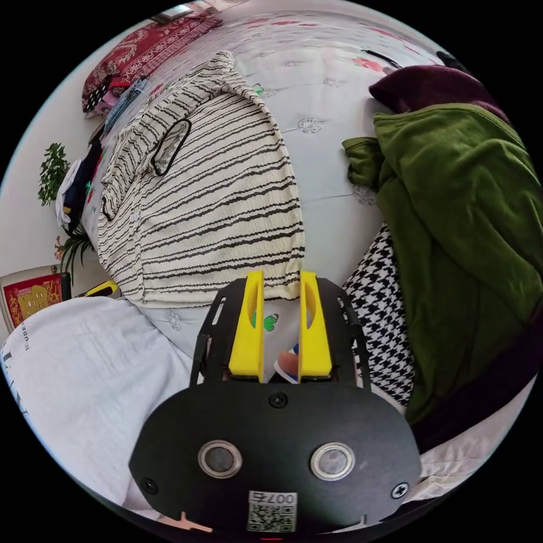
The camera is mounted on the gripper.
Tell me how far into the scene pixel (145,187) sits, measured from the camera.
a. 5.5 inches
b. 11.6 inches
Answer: b
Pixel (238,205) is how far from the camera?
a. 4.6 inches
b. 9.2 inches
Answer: b
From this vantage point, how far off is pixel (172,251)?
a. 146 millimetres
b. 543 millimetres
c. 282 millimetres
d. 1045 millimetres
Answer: c
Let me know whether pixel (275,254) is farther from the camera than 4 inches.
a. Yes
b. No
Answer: a
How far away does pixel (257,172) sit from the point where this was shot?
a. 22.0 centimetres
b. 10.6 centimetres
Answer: a
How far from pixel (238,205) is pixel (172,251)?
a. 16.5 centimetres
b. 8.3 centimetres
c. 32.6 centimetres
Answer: a
